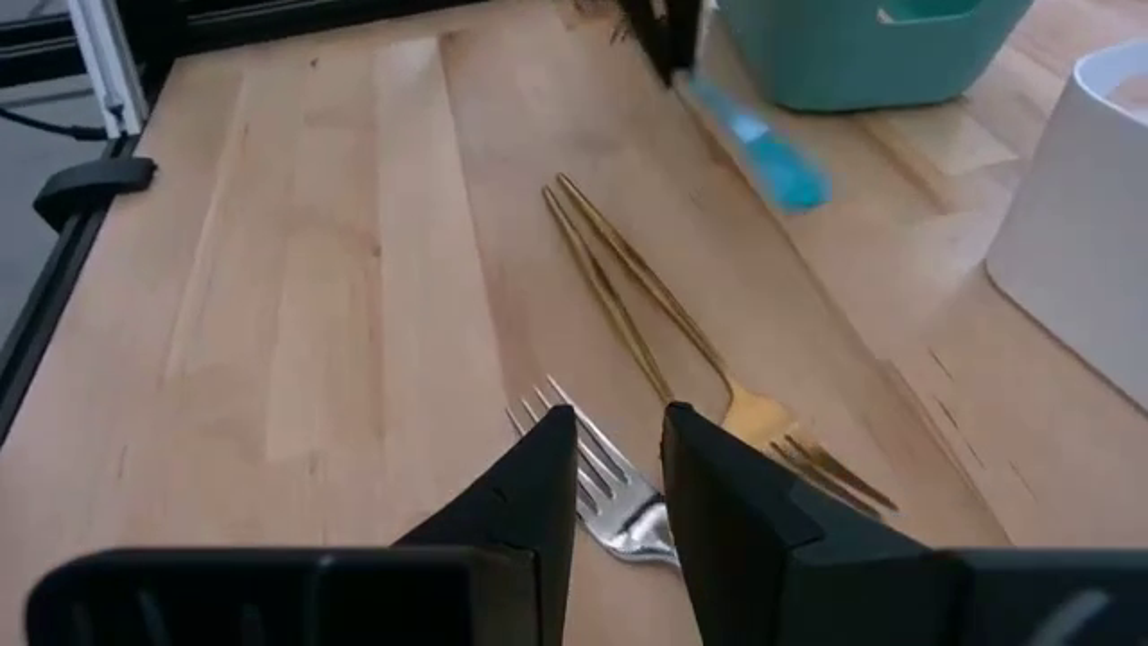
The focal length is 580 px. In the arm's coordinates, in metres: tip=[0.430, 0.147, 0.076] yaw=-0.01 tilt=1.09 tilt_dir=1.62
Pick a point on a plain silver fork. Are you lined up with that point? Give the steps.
Plain silver fork: pixel (601, 503)
Spot straight below the gripper: (634, 581)
Gap right in the image ≈ -0.009 m
Gap up in the image ≈ 0.023 m
Image right, in the arm's axes = (cos(yaw), sin(yaw)) = (cos(-0.01), sin(-0.01)) = (1.000, -0.010)
Image up, in the arm's axes = (-sin(yaw), cos(yaw)) = (0.010, 1.000)
Move = gap right · image right + gap up · image up = -0.009 · (1.000, -0.010) + 0.023 · (0.010, 1.000) = (-0.009, 0.023) m
New position = tip + move = (0.430, 0.147) + (-0.009, 0.023) = (0.421, 0.170) m
Length of the move = √((-0.009)² + 0.023²) = 0.025 m
Lined up (within 0.02 m)? 0.025 ≥ 0.02, so no
